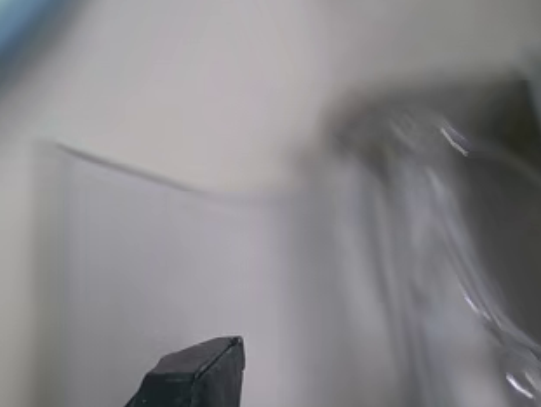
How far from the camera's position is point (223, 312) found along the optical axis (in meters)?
0.15

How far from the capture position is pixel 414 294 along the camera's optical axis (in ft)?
0.45

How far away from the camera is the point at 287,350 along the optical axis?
146 millimetres

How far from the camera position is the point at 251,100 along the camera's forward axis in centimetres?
17.4

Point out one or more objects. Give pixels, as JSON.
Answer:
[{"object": "glasses", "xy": [470, 310]}]

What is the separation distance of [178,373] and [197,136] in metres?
0.10

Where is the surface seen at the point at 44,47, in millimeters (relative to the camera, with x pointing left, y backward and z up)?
(59, -192, 41)

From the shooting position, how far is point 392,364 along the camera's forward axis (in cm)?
13.5

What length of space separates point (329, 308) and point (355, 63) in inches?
2.47

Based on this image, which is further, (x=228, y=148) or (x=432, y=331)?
(x=228, y=148)

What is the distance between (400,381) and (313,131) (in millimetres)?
65

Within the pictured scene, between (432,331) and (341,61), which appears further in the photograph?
(341,61)

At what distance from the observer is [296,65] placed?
17.6 cm

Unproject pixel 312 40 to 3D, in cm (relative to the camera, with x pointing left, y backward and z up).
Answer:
(-1.1, -17.8, 4.1)

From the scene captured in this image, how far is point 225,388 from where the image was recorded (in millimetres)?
93

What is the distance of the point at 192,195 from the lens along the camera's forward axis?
0.17 metres
